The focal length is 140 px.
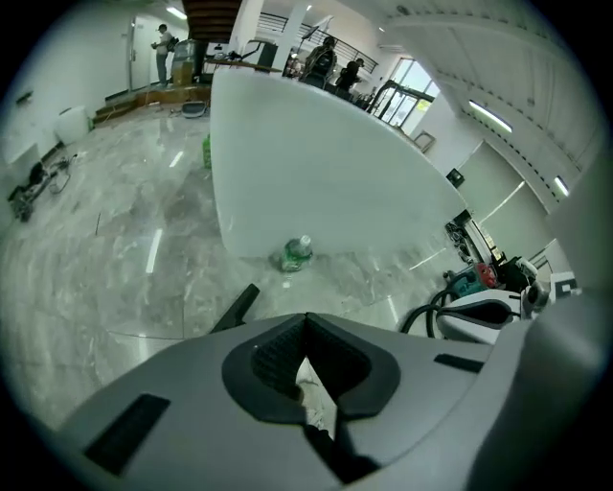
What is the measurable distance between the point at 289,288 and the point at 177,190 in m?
0.834

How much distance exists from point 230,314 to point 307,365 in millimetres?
337

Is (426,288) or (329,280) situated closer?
(329,280)

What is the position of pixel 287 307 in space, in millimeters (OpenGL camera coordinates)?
(-70, -251, -537)

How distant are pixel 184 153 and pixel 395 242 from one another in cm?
169.2

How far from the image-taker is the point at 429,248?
1289 millimetres

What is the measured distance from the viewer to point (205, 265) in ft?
1.676

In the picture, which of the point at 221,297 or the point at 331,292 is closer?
the point at 221,297

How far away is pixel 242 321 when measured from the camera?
1.379 feet

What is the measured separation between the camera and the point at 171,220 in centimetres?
54.8

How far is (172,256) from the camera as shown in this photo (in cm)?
47.2

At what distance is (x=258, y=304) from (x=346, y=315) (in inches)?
15.06

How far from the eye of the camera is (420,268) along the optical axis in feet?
3.342

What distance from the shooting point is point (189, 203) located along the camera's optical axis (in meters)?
0.631

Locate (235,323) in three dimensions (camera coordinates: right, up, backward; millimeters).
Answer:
(-219, -250, -391)

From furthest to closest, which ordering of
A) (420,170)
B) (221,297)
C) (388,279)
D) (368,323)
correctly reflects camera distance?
1. (388,279)
2. (368,323)
3. (221,297)
4. (420,170)

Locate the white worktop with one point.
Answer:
[325, 173]

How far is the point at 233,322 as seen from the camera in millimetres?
390
